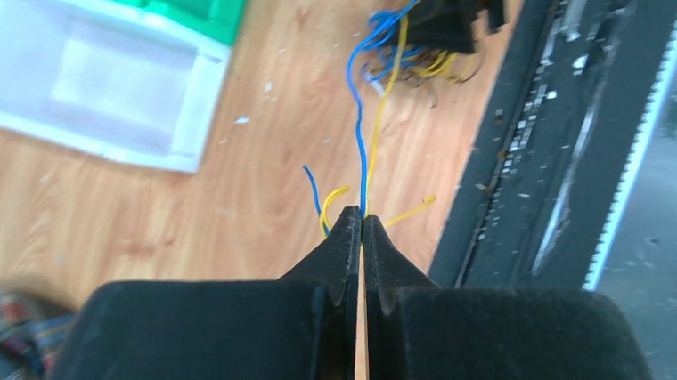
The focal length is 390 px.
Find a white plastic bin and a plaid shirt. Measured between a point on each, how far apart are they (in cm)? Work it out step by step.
White plastic bin: at (101, 76), depth ≈ 37.8 cm
Plaid shirt: at (25, 322), depth ≈ 35.9 cm
Gap in the image plane ≈ 24.4 cm
Depth gap = 37.8 − 35.9 = 1.9 cm
Total distance = √(gap in the image plane² + depth gap²) = √(24.4² + 1.9²) = 24.5 cm
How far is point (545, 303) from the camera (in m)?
0.03
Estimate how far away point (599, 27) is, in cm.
38.4
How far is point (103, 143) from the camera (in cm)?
30.5
